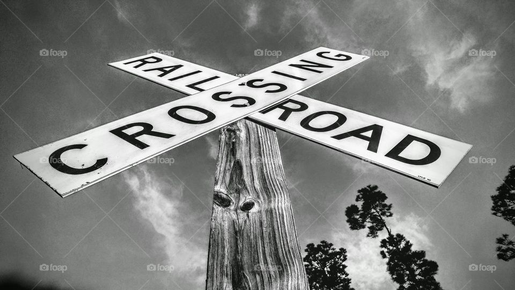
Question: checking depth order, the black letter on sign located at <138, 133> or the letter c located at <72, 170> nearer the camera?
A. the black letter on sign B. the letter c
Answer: B. the letter c

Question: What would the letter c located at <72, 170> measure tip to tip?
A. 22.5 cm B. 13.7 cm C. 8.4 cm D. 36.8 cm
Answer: B. 13.7 cm

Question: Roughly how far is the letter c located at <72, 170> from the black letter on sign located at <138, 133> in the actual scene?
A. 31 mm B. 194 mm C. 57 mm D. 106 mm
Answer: B. 194 mm

